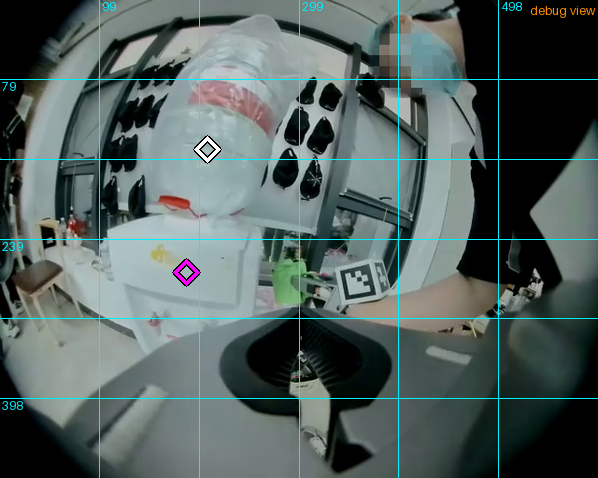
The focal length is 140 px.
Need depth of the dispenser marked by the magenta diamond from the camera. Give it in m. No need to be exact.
0.18 m or so.
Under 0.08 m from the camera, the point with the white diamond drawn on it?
No.
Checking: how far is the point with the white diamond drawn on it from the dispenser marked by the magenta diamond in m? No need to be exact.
It's about 0.20 m.
